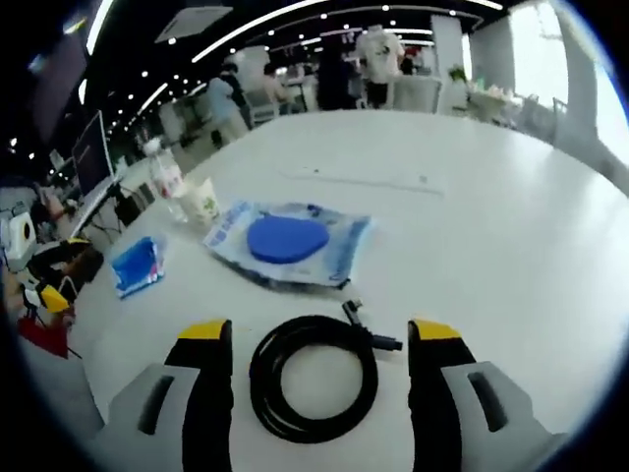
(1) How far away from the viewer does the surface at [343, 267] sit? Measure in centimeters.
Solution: 19.1 cm
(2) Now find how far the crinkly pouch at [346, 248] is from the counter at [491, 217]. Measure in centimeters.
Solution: 22.0 cm
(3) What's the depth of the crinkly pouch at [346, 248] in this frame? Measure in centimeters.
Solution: 21.5 cm
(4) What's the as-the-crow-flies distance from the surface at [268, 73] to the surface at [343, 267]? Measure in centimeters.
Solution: 308.9 cm
